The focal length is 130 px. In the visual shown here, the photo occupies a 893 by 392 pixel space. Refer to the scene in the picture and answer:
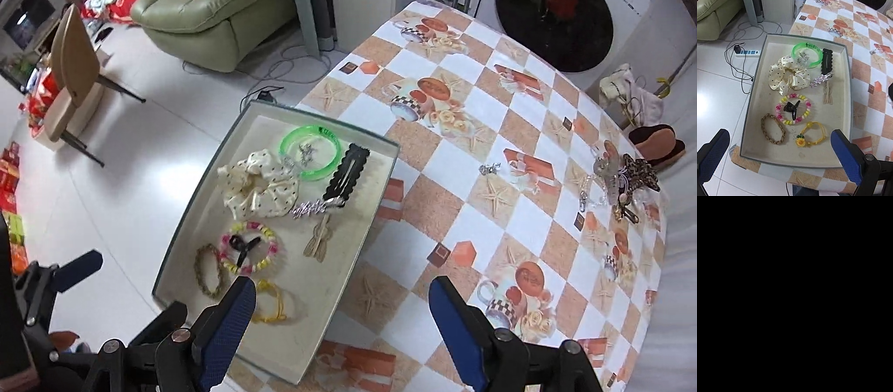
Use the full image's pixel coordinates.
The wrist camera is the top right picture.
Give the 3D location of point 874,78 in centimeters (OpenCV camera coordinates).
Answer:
(23.4, -5.4, 31.8)

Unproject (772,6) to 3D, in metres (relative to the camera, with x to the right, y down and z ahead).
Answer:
(-0.168, -0.787, 0.888)

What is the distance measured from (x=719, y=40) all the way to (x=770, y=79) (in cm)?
110.2

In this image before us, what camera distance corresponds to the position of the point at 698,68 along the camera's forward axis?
88.0 centimetres

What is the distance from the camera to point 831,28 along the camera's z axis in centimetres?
35.9

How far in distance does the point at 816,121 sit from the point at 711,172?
8.93 inches

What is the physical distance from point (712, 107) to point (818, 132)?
85.5cm

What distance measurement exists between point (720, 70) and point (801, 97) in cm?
89.6

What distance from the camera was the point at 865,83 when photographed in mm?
311

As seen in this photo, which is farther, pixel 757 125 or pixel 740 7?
pixel 740 7

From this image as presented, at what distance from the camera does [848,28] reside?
1.205 ft

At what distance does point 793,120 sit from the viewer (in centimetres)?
25.6

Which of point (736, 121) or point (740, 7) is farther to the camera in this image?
point (740, 7)

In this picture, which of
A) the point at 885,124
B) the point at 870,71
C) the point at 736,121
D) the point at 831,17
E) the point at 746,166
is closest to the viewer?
the point at 746,166

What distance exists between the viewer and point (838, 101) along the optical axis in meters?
0.286

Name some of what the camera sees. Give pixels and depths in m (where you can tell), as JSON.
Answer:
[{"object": "dotted cream scrunchie", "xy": [789, 75], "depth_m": 0.269}, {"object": "braided bracelet", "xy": [772, 128]}, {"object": "black clip", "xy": [827, 59], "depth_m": 0.309}, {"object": "yellow sunflower cord", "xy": [811, 134]}, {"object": "beaded bracelet", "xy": [808, 104]}, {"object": "green sofa", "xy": [699, 6], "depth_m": 0.477}]

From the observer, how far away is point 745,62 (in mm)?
920

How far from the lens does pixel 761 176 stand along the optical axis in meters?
0.701
